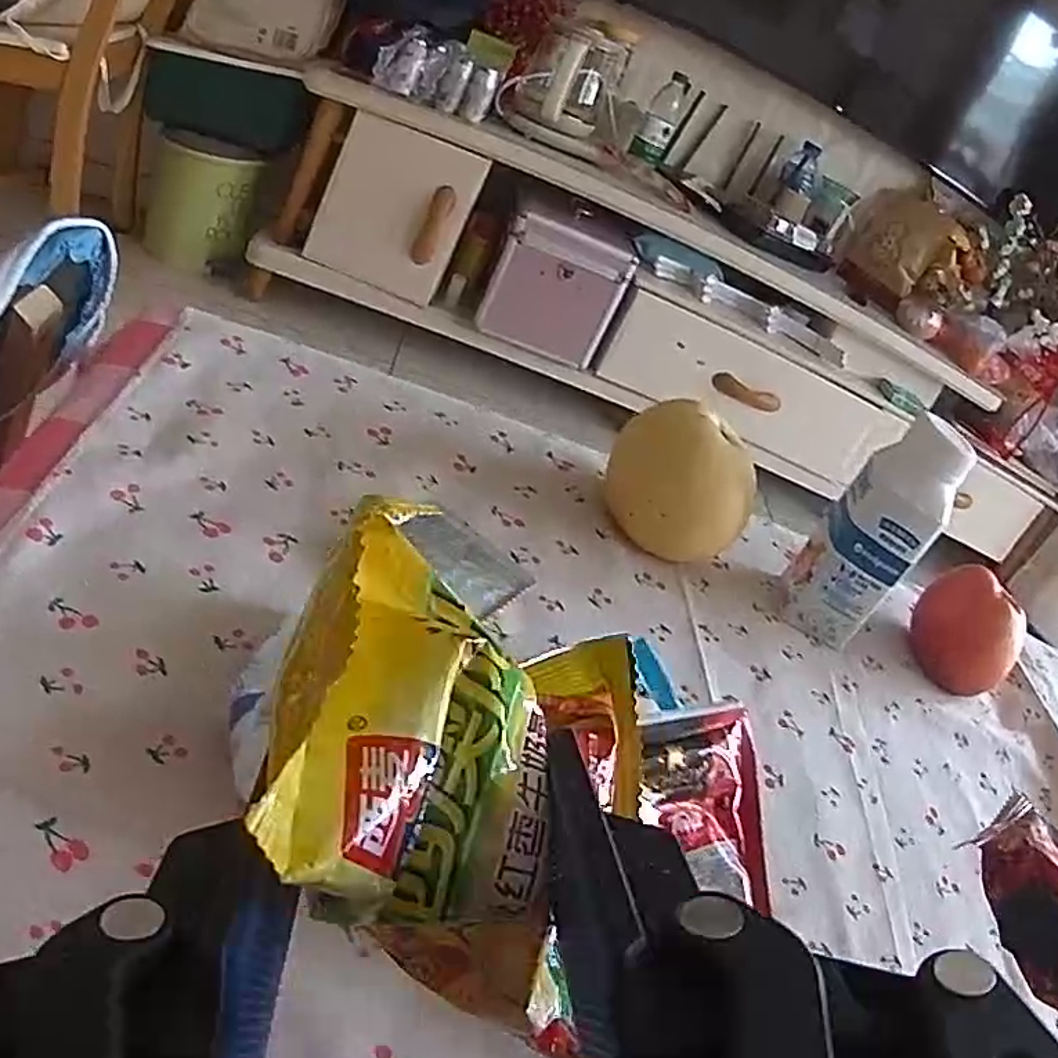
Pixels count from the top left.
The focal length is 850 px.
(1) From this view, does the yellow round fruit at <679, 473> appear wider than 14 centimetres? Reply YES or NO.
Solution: NO
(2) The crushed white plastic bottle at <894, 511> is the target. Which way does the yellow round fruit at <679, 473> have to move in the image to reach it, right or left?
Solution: right
